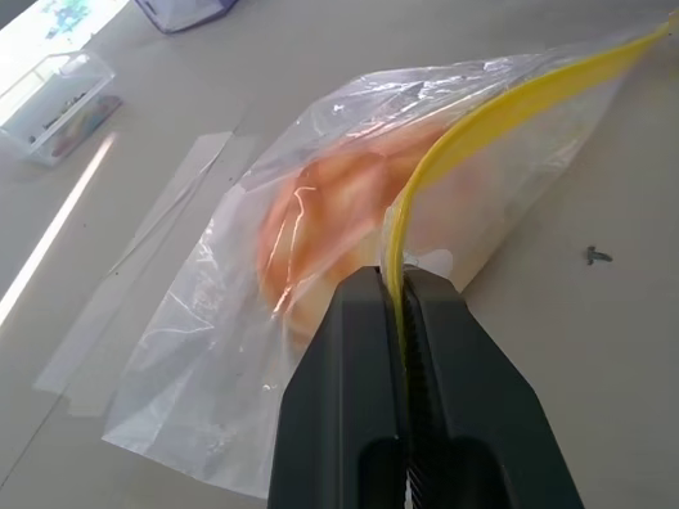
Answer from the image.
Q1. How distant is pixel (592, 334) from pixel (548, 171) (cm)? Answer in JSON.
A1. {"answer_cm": 6.5}

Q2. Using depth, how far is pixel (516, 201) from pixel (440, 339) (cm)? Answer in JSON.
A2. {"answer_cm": 12.0}

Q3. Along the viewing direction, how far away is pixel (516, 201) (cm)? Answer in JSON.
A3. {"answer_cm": 17.7}

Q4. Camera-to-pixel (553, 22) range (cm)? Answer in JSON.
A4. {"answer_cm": 23.9}

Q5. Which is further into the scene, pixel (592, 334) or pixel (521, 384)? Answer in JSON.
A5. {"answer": "pixel (592, 334)"}

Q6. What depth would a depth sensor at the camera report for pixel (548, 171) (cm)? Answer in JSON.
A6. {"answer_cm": 18.1}

